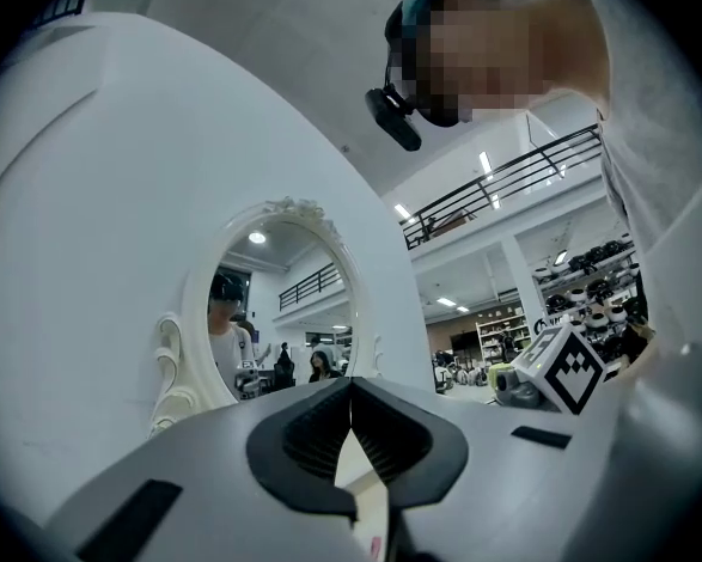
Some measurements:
> How much distance separates the camera from pixel x=221, y=193?
[A] 7.3 cm
[B] 12.8 cm
[C] 38.7 cm
[D] 22.2 cm
C
> Please compute the straight-line distance between pixel x=402, y=333 and pixel x=396, y=336.
[A] 2.5 cm
[B] 4.3 cm
[C] 7.2 cm
C
> Determine whether pixel x=190, y=249 or pixel x=218, y=159 is closer to the camera.
[A] pixel x=218, y=159
[B] pixel x=190, y=249
B
